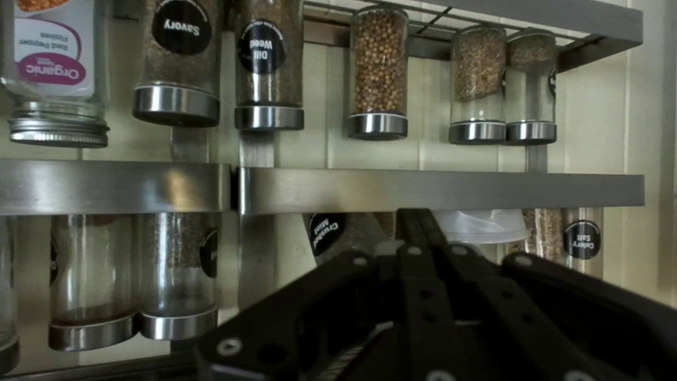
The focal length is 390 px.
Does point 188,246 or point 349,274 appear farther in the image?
point 188,246

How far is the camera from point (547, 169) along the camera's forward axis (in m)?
0.38

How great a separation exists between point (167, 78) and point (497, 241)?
0.714ft

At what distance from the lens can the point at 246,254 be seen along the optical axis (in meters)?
0.28

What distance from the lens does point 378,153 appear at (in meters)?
0.32

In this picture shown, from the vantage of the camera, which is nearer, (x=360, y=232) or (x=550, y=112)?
(x=360, y=232)

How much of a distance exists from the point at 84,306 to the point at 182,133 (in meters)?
0.12

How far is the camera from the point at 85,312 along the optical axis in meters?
0.21

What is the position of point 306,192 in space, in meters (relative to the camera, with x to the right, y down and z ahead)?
(-0.019, 0.000, 0.208)

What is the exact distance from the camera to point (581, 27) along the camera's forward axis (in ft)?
0.90

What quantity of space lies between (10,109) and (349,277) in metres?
0.24

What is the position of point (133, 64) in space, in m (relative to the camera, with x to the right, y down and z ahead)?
(-0.136, -0.083, 0.253)

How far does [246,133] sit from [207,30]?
0.276 ft

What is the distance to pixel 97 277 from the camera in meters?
0.21

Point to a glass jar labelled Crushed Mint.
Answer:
[346, 235]

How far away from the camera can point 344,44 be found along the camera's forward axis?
304 millimetres

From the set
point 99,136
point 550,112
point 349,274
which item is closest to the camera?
point 349,274

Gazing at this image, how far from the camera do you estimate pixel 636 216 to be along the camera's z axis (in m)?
0.42
